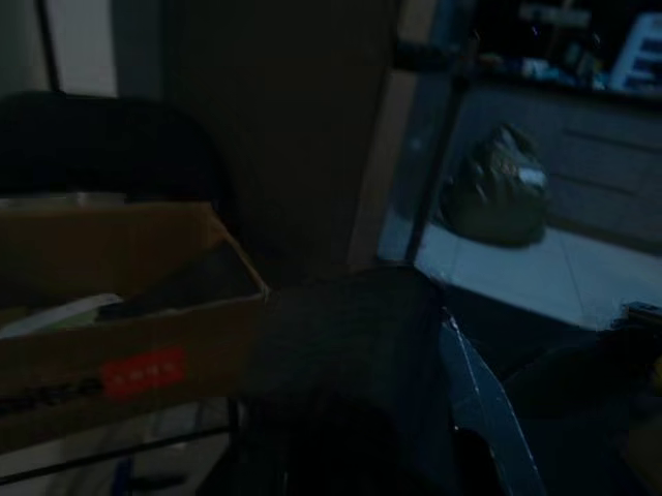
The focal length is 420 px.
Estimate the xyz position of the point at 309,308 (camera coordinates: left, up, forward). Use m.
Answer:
(0.004, -0.011, 0.073)

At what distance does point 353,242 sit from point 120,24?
0.613 m

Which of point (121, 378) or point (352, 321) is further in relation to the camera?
point (121, 378)

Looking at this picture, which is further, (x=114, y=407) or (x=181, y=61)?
(x=181, y=61)

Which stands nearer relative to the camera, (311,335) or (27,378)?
(311,335)

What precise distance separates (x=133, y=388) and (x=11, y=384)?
0.426 feet

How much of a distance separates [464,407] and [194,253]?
824mm

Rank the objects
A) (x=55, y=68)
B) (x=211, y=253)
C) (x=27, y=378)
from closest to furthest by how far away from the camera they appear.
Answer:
(x=27, y=378) → (x=211, y=253) → (x=55, y=68)

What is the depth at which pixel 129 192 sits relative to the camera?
80.8 centimetres

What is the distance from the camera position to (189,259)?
837mm

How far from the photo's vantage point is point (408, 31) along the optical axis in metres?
0.725

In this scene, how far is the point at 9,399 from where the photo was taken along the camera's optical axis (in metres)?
0.463

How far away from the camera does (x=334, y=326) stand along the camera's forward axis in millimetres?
68

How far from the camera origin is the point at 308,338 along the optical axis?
2.70 inches

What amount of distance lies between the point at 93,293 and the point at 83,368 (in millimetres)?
341

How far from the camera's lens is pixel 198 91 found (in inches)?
35.15

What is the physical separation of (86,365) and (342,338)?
52.3 centimetres

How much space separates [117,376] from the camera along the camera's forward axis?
0.516m

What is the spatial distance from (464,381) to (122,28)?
0.941 m

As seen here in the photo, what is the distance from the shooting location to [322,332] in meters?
0.068

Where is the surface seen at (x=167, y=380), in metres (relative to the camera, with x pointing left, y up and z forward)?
(0.225, -0.182, 0.563)

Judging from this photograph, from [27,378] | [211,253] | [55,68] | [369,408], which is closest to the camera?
[369,408]

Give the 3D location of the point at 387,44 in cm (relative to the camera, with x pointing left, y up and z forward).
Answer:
(-9.3, 35.4, 73.5)
